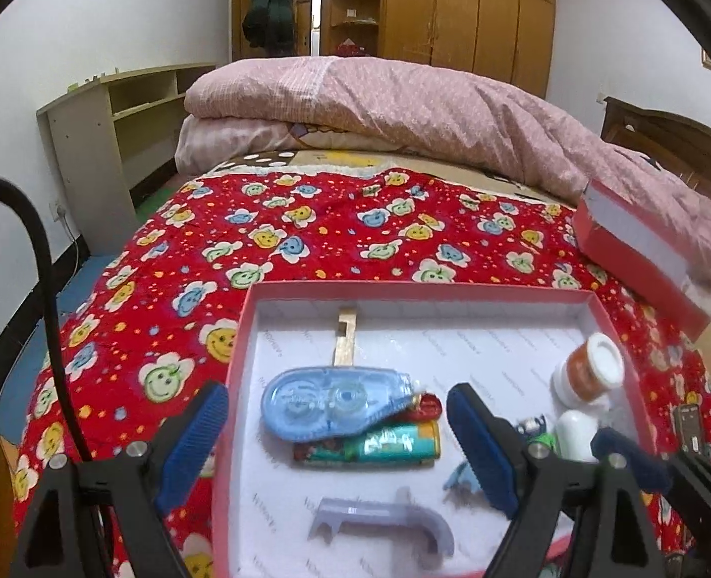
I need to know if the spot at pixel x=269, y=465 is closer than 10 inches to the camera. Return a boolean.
True

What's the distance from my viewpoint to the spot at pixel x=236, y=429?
5.5 inches

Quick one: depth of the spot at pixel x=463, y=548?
4.5 inches

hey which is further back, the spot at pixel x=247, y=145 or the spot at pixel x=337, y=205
The spot at pixel x=247, y=145

